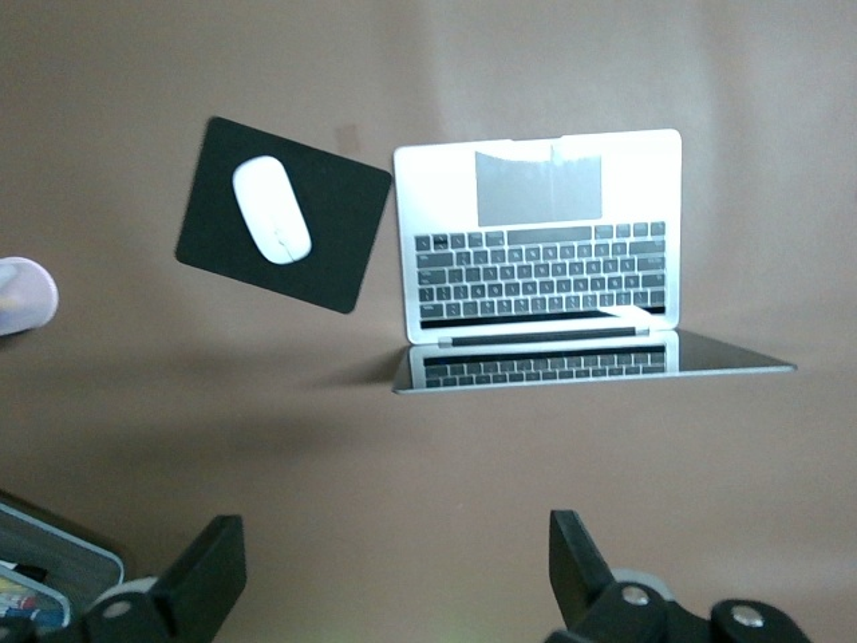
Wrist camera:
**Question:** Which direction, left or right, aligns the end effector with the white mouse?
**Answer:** left

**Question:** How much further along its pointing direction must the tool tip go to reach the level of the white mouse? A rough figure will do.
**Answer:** 0.39 meters

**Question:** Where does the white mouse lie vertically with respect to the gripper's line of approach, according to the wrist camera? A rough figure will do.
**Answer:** 0.15 meters up

